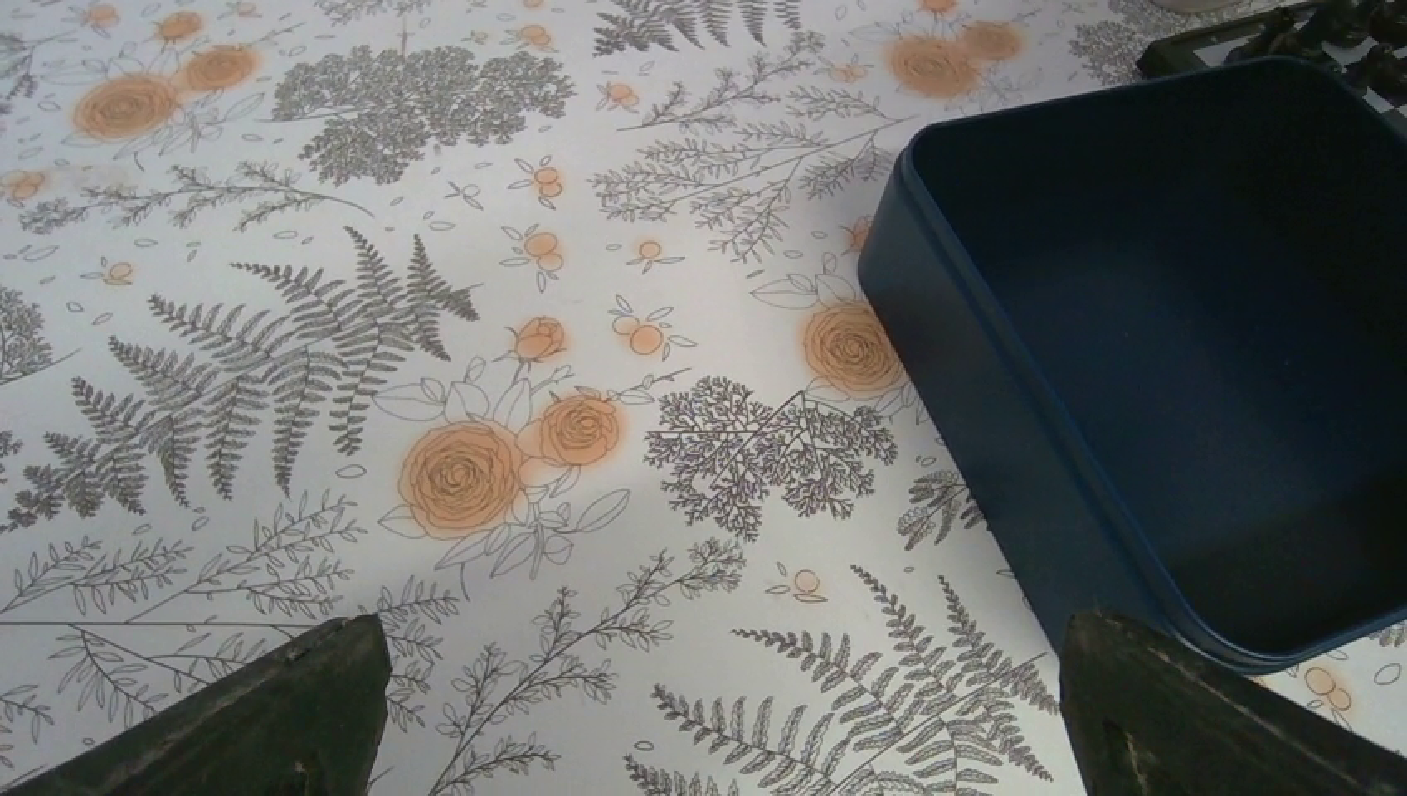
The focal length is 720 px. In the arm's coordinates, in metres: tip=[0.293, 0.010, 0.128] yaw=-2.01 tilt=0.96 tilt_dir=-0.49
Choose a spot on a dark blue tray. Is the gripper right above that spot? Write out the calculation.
Dark blue tray: at (1135, 256)
Where the gripper would land: (694, 734)
Error right in the picture ~ 0.181 m
Error up in the picture ~ 0.177 m
Picture right, in the arm's axes = (cos(yaw), sin(yaw)) = (cos(-2.01), sin(-2.01)) = (-0.425, -0.905)
Picture up, in the arm's axes = (-sin(yaw), cos(yaw)) = (0.905, -0.425)
Move = error right * picture right + error up * picture up = 0.181 * (-0.425, -0.905) + 0.177 * (0.905, -0.425) = (0.083, -0.239) m
Target = tip + move = (0.293, 0.010) + (0.083, -0.239) = (0.376, -0.229) m
Length of the move = sqrt(0.083**2 + (-0.239)**2) = 0.253 m
Lined up (within 0.02 m)? 0.253 >= 0.02, so no
